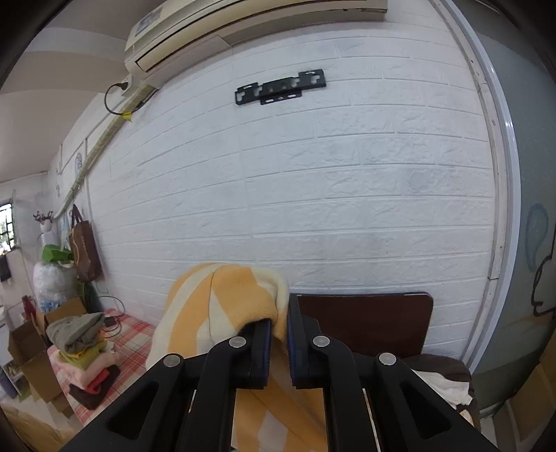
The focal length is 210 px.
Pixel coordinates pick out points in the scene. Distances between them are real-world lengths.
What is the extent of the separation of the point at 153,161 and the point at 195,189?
9.36 inches

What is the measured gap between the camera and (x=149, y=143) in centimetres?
62.2

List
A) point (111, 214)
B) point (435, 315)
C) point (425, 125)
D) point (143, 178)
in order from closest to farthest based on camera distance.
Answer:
point (425, 125), point (435, 315), point (143, 178), point (111, 214)

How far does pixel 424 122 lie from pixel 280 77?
0.395 metres

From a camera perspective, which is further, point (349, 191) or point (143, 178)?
point (143, 178)

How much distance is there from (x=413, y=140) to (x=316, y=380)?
56.5 centimetres

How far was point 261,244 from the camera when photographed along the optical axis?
597mm

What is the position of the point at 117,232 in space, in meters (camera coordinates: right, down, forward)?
(-0.775, -0.056, 0.809)

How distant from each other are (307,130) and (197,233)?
17.90 inches

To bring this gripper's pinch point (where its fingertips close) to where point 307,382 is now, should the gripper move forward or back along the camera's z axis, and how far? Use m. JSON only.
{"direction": "back", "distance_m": 0.069}

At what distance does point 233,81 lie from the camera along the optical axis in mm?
482

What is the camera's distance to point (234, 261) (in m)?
0.639

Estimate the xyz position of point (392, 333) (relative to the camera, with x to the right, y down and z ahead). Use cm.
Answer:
(33.1, 26.1, 52.0)

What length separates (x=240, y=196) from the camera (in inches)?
22.66

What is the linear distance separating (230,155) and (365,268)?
48.2cm

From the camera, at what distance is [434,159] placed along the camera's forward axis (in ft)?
1.330

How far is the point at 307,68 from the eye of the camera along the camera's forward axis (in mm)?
423

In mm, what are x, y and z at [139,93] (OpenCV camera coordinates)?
(-536, -577, 529)

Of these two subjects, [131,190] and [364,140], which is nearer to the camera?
[364,140]

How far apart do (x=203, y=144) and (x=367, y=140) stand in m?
0.459

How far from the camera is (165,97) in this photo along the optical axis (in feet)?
1.818

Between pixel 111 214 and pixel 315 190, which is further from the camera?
pixel 111 214

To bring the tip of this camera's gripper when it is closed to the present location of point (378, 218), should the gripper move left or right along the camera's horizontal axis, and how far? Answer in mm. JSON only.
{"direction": "right", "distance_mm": 249}

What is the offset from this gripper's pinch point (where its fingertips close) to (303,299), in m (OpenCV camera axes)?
(0.067, 0.118, 0.450)

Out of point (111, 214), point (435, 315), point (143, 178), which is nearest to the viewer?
point (435, 315)

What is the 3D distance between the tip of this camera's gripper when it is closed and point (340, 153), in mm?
454

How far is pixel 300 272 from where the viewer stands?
587mm
